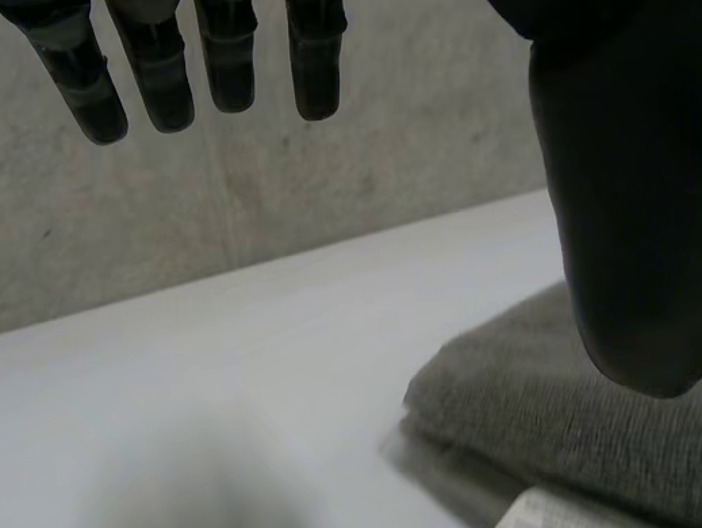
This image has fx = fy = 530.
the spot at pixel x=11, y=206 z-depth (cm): 57.8
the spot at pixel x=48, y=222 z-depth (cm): 59.7
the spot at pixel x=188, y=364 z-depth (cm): 41.6
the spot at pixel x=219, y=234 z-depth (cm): 68.9
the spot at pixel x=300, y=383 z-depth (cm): 35.6
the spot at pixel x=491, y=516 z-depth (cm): 21.3
